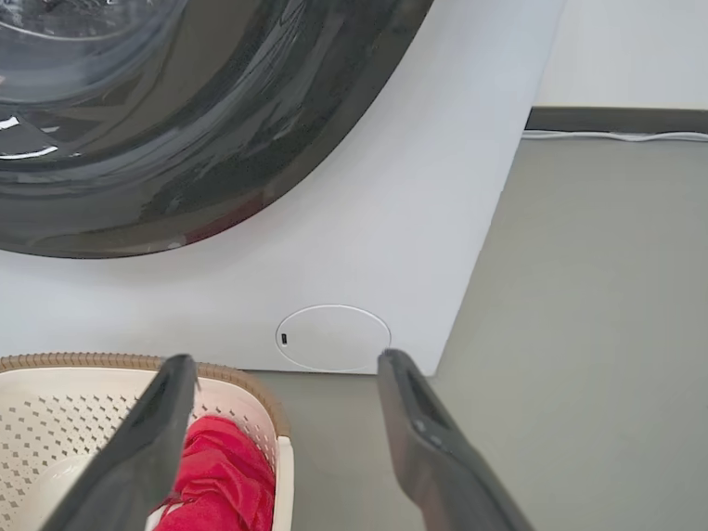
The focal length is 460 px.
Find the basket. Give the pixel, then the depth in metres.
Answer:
(2, 446), 0.351 metres

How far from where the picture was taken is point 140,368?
339 millimetres

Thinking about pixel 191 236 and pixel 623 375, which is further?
pixel 623 375

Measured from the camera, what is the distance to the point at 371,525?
15.54 inches

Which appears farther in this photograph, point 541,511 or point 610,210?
point 610,210

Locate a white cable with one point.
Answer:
[697,136]

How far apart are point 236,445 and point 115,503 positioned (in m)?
0.299

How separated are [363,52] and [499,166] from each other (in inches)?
5.04

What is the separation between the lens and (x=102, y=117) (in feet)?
0.744

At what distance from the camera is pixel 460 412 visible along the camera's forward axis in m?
0.470

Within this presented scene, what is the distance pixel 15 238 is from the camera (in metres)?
0.273

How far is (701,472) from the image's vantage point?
452 millimetres

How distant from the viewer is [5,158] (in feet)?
0.790

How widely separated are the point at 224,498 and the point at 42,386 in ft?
0.621

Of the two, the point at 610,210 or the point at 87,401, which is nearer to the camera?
the point at 87,401

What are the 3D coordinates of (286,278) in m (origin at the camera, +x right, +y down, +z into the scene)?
(-0.054, 0.010, 0.363)

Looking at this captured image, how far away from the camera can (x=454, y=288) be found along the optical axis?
1.231ft

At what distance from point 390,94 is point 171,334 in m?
0.310

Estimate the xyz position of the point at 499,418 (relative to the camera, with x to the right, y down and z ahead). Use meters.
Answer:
(0.142, 0.151, 0.470)
